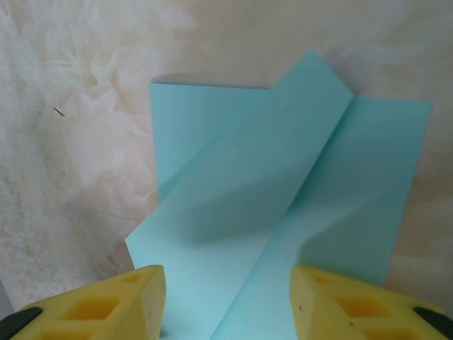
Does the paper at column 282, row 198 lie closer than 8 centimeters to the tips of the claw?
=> yes
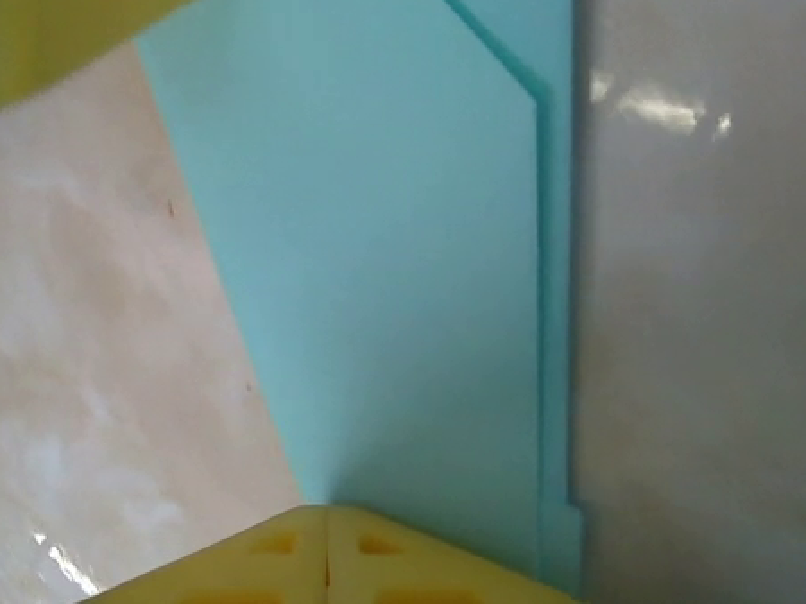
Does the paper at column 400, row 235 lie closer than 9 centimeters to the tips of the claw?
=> yes
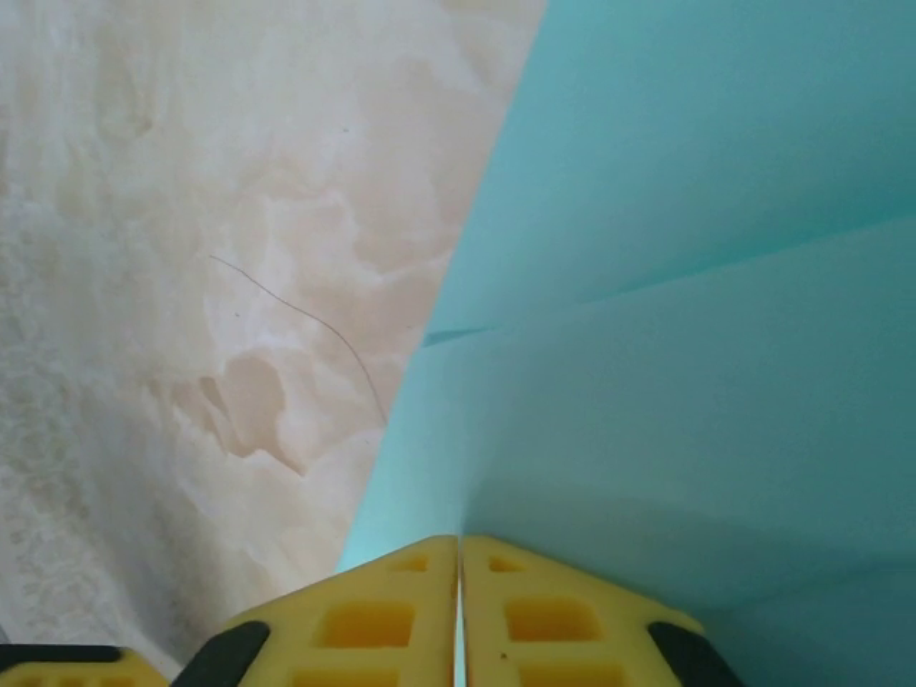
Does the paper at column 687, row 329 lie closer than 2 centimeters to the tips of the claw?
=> no
